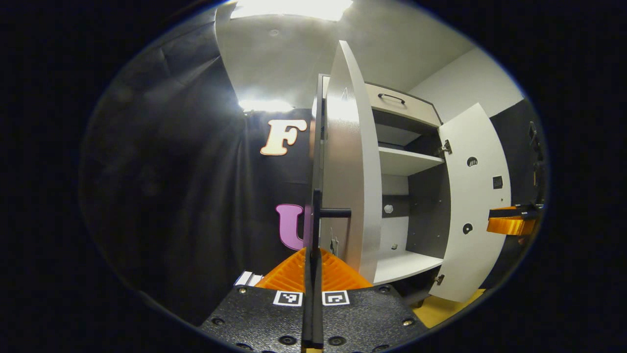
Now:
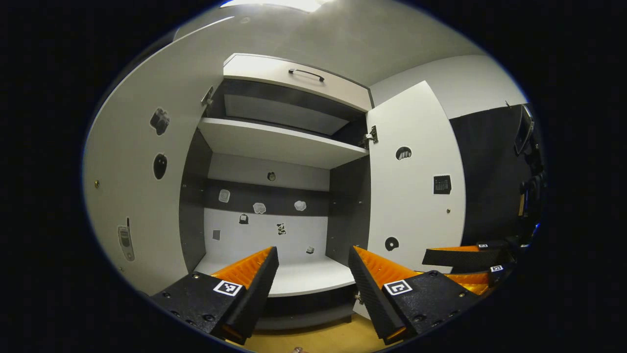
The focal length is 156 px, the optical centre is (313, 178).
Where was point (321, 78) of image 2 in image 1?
[402, 101]
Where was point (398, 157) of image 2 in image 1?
[469, 164]
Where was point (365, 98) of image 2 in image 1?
[433, 114]
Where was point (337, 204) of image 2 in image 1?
[418, 204]
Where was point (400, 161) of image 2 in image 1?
[471, 167]
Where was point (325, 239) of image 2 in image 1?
[406, 236]
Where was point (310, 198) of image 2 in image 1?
[395, 202]
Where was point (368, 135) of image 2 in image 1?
[443, 147]
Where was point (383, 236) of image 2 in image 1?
[461, 224]
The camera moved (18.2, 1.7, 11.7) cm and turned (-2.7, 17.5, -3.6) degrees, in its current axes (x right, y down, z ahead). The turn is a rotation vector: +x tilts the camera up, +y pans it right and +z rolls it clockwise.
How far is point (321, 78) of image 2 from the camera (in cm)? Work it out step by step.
In image 1: (402, 101)
Lens distortion: too large to triangulate
Depth by eye ≈ 39.6 cm
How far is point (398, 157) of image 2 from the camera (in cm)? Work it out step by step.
In image 1: (469, 164)
Lens distortion: too large to triangulate
Depth by eye ≈ 33.0 cm
